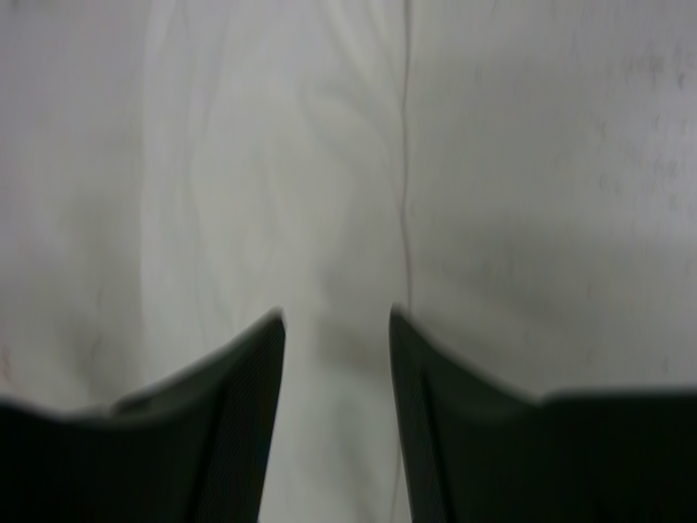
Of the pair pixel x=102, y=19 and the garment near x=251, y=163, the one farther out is pixel x=102, y=19.
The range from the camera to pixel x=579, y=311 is 13.3 cm.
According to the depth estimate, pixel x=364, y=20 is 17.3 cm from the camera.
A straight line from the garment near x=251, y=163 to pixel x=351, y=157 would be 6.4 cm long.
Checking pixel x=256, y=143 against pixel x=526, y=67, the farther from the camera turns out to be pixel x=256, y=143.
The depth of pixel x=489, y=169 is 14.7 cm.
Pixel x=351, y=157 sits 18.2 cm from the camera.
